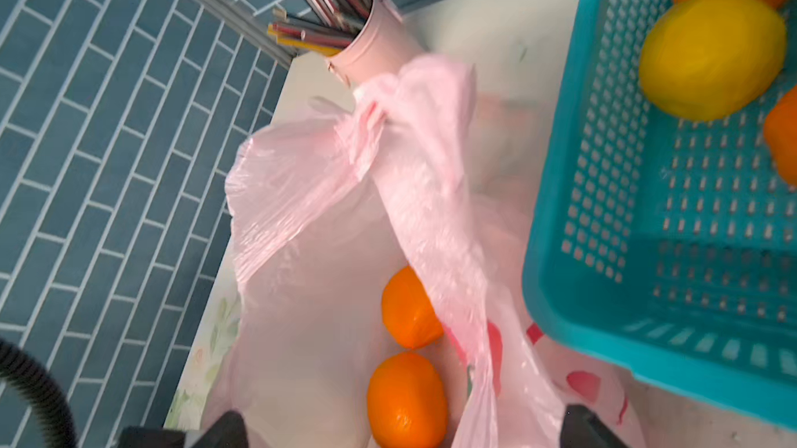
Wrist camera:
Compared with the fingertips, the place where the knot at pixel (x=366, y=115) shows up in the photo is higher.
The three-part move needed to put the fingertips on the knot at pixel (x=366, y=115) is 0.016 m left, 0.028 m up and 0.167 m forward.
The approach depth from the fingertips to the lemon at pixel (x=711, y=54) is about 0.191 m.
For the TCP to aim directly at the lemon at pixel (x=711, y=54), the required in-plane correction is 0.196 m right and 0.057 m up.
